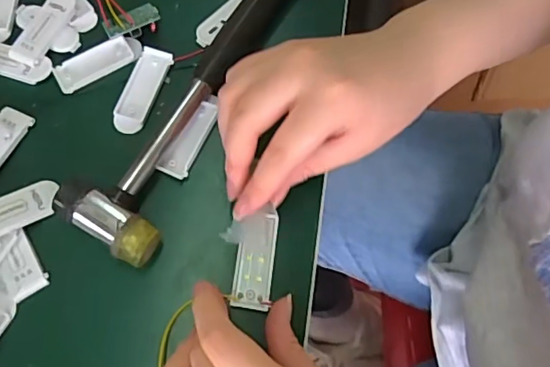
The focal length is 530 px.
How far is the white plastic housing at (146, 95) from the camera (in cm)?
33.6
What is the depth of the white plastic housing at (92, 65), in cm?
34.6
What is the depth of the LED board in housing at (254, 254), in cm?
28.7
